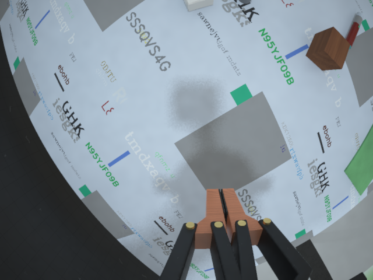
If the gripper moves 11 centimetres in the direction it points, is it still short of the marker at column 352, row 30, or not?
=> no
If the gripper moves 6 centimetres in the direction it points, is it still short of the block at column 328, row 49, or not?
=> no
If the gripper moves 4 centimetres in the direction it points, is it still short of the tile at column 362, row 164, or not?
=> yes
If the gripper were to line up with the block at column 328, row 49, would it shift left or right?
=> right
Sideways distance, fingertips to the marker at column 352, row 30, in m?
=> right by 0.183 metres
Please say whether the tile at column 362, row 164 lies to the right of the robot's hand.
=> yes
